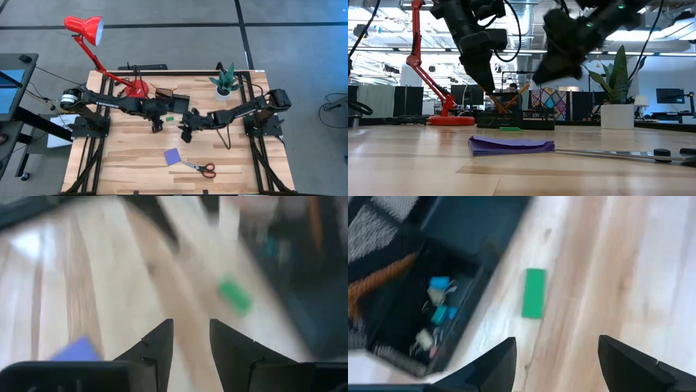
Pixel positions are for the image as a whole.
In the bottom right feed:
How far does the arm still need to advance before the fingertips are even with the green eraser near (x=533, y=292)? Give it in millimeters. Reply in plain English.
Around 93 mm forward.

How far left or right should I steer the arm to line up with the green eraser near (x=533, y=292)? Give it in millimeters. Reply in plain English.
Roughly 17 mm to the left for the green eraser near (x=533, y=292).

